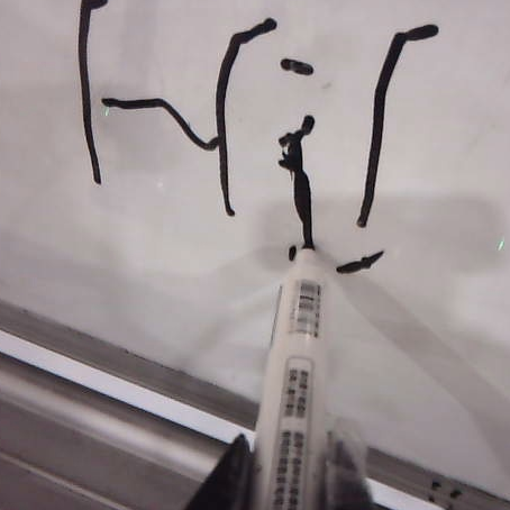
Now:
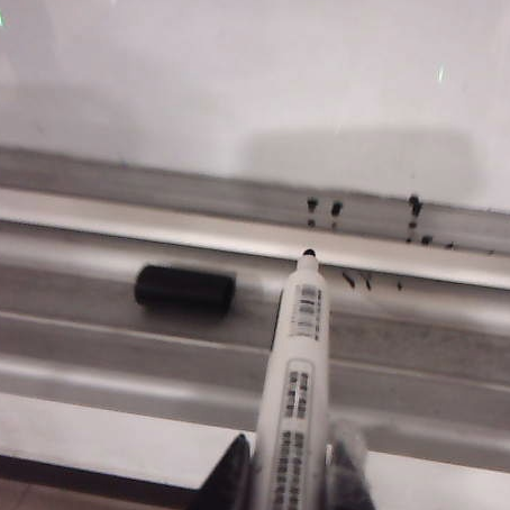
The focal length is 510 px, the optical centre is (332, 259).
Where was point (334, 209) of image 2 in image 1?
[453, 494]
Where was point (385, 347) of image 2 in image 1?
out of view
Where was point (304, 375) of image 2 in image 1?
moved
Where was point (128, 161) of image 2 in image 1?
hidden
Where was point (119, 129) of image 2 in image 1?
hidden
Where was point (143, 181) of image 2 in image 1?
hidden
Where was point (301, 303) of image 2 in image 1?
moved
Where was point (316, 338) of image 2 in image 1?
moved
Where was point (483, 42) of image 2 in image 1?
out of view
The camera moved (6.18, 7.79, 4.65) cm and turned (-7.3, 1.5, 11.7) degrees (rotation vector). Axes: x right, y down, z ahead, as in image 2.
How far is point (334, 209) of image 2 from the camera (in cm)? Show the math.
In image 1: (453, 494)
Lens distortion: small
Corrected for the turn = (453, 494) rotated by (7.3, -1.5, -11.7) degrees = (470, 392)
Shift in y = 392 - 209 = 183 px
Pixels from centre = 392 - 259 = 133 px
Depth = (focal length * move down - pixels from centre * move ahead) / shift = (510 * 7.79 - 133 * 4.65) / 183 = (3972.9 - 618.45) / 183 = 3354.45 / 183 = 18.3 cm
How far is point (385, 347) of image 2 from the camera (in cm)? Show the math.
In image 1: out of view, so can't triangulate
Depth: about 17.5 cm
